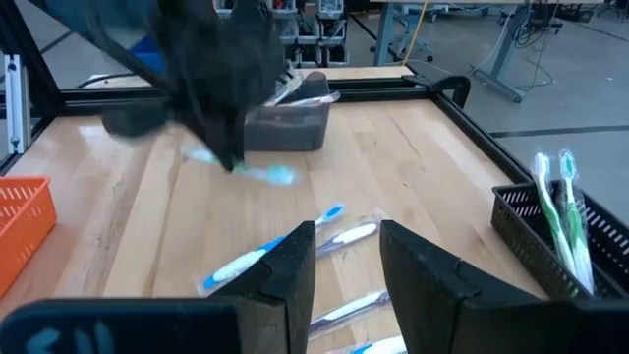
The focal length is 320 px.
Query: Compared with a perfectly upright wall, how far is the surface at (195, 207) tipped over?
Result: 90 deg
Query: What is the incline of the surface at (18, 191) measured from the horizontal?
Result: 72 deg
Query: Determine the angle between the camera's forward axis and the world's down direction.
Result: 50 deg
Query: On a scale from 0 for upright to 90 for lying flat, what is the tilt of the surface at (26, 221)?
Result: 11 deg
